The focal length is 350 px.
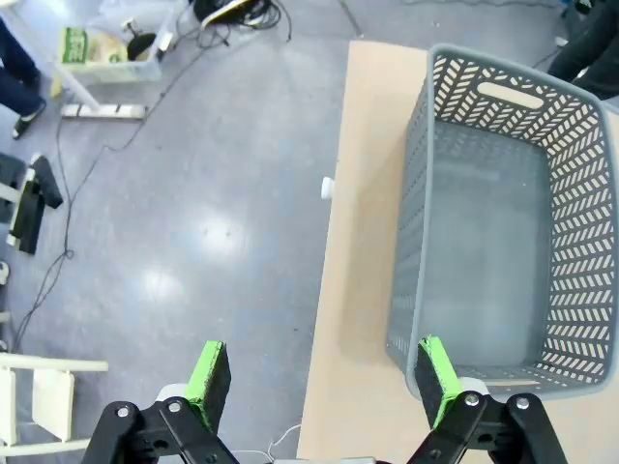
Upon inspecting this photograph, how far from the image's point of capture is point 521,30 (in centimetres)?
145.6

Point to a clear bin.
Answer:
(107, 53)

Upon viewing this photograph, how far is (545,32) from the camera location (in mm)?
1463

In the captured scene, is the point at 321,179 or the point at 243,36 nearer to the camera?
the point at 321,179

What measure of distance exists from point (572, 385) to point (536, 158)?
0.931 feet

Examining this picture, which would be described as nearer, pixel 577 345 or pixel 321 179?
pixel 577 345

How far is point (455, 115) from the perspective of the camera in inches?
14.62

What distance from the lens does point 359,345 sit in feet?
1.145

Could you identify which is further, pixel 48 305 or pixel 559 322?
pixel 48 305

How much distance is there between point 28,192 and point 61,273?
0.438 meters

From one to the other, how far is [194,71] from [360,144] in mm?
1315

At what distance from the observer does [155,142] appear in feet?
4.363

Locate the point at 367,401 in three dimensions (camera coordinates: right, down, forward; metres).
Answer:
(0.060, 0.176, 0.341)

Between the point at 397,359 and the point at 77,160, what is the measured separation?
1606mm

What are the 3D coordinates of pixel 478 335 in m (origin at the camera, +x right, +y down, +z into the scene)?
(0.184, 0.110, 0.345)

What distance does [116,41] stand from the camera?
1378 mm

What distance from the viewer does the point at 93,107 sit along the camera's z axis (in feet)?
4.273

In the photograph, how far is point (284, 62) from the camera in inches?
54.58
